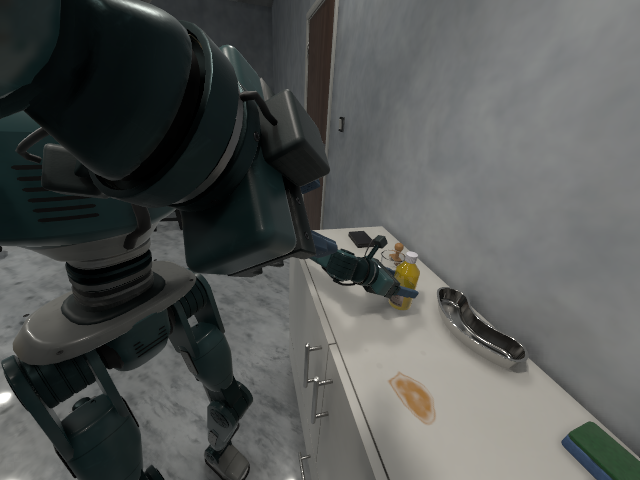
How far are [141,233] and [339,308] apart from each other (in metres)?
0.491

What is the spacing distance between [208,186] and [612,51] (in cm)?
68.2

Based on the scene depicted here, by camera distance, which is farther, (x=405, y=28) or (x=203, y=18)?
(x=203, y=18)

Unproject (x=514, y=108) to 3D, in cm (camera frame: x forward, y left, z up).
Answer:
(58.1, -44.3, 29.9)

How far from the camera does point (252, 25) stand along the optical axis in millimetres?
4704

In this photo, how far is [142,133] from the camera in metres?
0.072

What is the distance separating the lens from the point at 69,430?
0.482 m

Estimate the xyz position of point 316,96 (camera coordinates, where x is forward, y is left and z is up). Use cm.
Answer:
(215.0, 2.9, 120.9)

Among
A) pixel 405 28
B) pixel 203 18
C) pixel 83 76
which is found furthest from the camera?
pixel 203 18

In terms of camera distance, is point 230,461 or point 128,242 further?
point 230,461

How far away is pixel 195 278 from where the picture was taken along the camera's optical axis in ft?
2.070

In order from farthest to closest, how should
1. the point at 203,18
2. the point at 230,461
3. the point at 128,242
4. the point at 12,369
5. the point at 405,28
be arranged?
the point at 203,18 > the point at 230,461 > the point at 405,28 > the point at 12,369 > the point at 128,242

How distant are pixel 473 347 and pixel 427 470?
11.29 inches

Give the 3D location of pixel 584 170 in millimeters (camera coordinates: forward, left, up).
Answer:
(467, -484, 127)

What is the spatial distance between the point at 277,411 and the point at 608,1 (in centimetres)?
163.5

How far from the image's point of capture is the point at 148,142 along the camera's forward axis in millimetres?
75

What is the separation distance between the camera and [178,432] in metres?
1.146

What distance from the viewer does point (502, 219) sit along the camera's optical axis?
626 mm

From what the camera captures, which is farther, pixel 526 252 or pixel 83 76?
pixel 526 252

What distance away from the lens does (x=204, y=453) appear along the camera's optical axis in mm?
1037

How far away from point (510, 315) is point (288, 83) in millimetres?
3767

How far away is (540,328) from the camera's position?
558 mm

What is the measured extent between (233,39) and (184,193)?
6129 mm
